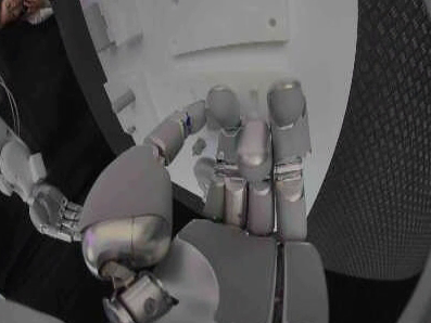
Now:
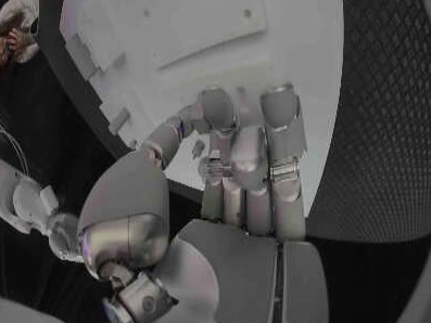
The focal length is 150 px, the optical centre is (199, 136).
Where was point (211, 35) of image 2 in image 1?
[234, 34]
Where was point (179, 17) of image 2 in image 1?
[206, 10]
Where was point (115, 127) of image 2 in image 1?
[116, 108]
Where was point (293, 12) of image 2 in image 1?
[313, 32]
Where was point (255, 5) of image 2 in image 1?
[281, 16]
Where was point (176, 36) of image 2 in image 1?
[199, 27]
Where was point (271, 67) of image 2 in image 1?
[286, 79]
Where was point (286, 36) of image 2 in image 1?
[303, 52]
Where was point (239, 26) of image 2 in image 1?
[262, 32]
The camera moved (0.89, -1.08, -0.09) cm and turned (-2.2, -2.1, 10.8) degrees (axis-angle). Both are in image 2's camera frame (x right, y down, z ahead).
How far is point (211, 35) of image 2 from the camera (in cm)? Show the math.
In image 1: (234, 34)
Lens distortion: too large to triangulate
Depth by eye ≈ 9.8 cm
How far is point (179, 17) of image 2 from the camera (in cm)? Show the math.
In image 1: (206, 10)
Lens distortion: too large to triangulate
Depth by eye ≈ 10.0 cm
